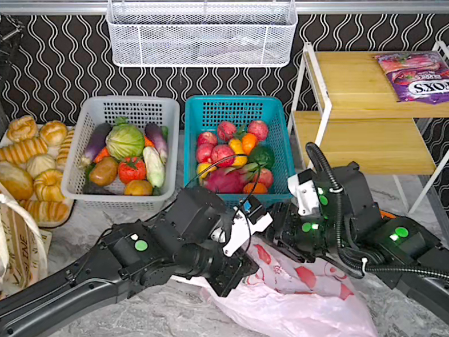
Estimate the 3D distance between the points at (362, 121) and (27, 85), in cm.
86.3
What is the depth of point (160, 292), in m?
0.931
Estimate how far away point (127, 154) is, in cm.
109.7
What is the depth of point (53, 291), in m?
0.467
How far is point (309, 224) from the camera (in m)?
0.647
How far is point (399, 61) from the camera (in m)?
0.859
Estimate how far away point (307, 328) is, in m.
0.717
